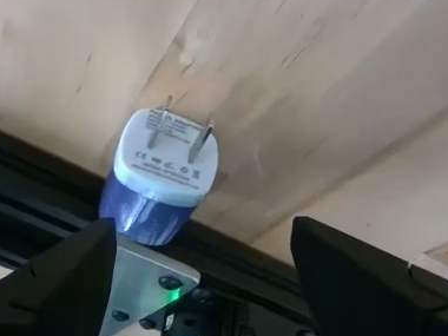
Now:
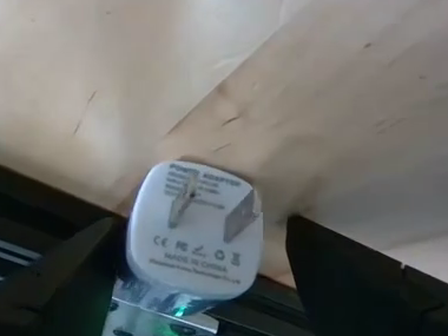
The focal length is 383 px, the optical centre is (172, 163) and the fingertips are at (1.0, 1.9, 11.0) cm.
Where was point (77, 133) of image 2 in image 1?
[77, 97]
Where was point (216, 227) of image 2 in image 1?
[182, 153]
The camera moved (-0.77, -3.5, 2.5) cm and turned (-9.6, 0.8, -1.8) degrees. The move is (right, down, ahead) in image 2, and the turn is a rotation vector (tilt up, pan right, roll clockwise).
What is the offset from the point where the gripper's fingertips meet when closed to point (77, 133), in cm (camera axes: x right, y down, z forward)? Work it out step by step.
Same point in image 1: (77, 97)
Lens distortion: small
With the camera's turn undone = (77, 97) rotated by (9.6, -0.8, 1.8) degrees = (70, 25)
Shift in y = 25 − 133 = -108 px
Pixels from centre = 25 − 163 = -138 px
Depth = (focal length × move down − pixels from centre × move ahead) ÷ shift = (383 × (-3.5) − (-138) × 2.5) ÷ (-108) = (-1340.5 − (-345)) ÷ (-108) = -995.5 ÷ (-108) = 9.2 cm
Right of the camera = (x − centre x) × depth ÷ focal length = (77 − 172) × 9.2 ÷ 383 = -2.3 cm
Down from the camera = (y − centre y) × depth ÷ focal length = (133 − 163) × 9.2 ÷ 383 = -0.7 cm
Offset = (right, down, depth) − fingertips = (-2.3, -0.7, 9.2) − (1.0, 1.9, 11.0) = (-3.3, -2.6, -1.8) cm
Between the fingers? no
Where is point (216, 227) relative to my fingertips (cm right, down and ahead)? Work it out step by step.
Same point in image 1: (182, 153)
Lens distortion: small
With the camera's turn undone = (182, 153) rotated by (9.6, -0.8, 1.8) degrees = (178, 88)
Shift in y = 88 − 227 = -139 px
Pixels from centre = 88 − 163 = -75 px
Depth = (focal length × move down − pixels from centre × move ahead) ÷ shift = (383 × (-3.5) − (-75) × 2.5) ÷ (-139) = (-1340.5 − (-187.5)) ÷ (-139) = -1153 ÷ (-139) = 8.3 cm
Right of the camera = (x − centre x) × depth ÷ focal length = (216 − 172) × 8.3 ÷ 383 = 1.0 cm
Down from the camera = (y − centre y) × depth ÷ focal length = (227 − 163) × 8.3 ÷ 383 = 1.4 cm
Offset = (right, down, depth) − fingertips = (1.0, 1.4, 8.3) − (1.0, 1.9, 11.0) = (0.0, -0.5, -2.7) cm
Between the fingers? maybe
